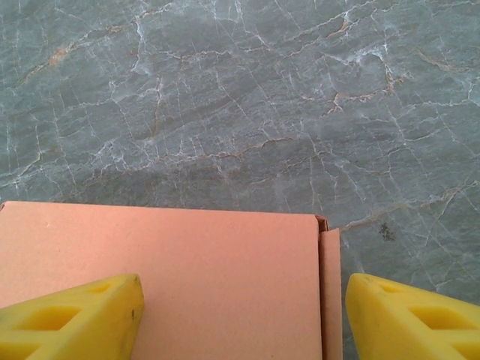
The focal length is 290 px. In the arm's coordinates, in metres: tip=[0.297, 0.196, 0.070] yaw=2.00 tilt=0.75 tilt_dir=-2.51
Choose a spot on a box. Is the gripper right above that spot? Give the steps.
Box: pixel (242, 285)
Where the gripper would land: (247, 286)
Gap right in the image ≈ -0.002 m
Gap up in the image ≈ 0.000 m
Image right, in the arm's axes = (cos(yaw), sin(yaw)) = (cos(2.00), sin(2.00)) = (-0.416, 0.909)
Image up, in the arm's axes = (-sin(yaw), cos(yaw)) = (-0.909, -0.416)
Move = gap right * image right + gap up * image up = -0.002 * (-0.416, 0.909) + 0.000 * (-0.909, -0.416) = (0.001, -0.002) m
Goal = tip + move = (0.297, 0.196) + (0.001, -0.002) = (0.298, 0.194) m
Length of the move = sqrt(0.001^2 + (-0.002)^2) = 0.002 m
Lined up (within 0.02 m)? 0.002 < 0.02, so yes
